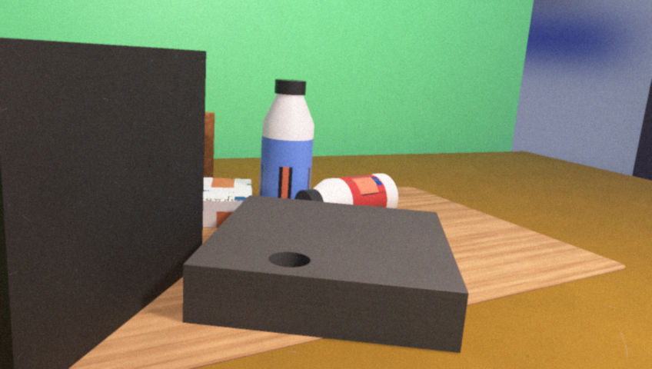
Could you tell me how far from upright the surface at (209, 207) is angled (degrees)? 0 degrees
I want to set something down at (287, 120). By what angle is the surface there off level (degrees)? 66 degrees
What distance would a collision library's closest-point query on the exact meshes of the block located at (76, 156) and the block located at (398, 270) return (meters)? 0.019 metres
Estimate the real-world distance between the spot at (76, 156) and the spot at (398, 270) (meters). 0.186 metres
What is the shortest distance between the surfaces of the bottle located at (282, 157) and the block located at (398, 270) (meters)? 0.048 metres
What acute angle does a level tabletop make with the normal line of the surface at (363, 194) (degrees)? 29 degrees
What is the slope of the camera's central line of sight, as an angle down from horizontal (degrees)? 13 degrees
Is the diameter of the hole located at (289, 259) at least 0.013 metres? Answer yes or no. yes
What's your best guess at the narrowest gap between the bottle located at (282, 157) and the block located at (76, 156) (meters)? 0.123 metres
